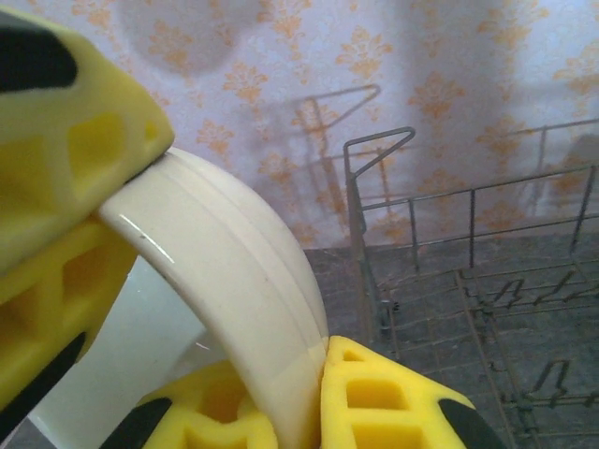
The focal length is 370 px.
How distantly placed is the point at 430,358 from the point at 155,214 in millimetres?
423

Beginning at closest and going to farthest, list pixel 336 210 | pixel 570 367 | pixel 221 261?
pixel 221 261
pixel 570 367
pixel 336 210

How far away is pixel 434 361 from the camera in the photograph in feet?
1.339

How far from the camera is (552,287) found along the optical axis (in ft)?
1.423

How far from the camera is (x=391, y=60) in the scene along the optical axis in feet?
1.275

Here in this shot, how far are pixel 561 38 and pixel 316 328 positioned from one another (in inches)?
16.26

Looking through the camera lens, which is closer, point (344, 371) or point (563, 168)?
point (344, 371)

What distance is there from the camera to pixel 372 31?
37.3cm

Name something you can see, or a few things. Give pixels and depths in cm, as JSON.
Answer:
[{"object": "plain white bowl", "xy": [234, 281], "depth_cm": 6.1}]

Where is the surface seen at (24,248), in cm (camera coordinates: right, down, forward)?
(-3.2, 0.3, 4.2)

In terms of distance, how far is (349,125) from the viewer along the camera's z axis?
0.449 meters

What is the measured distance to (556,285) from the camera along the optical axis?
0.433m

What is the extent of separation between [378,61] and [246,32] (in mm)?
147

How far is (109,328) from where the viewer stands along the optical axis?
0.384ft

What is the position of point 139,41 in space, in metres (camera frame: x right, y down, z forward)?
(-0.192, -0.212, 0.426)

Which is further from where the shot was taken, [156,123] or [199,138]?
[199,138]

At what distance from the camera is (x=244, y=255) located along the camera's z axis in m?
0.065

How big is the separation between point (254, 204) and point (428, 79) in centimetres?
37.8
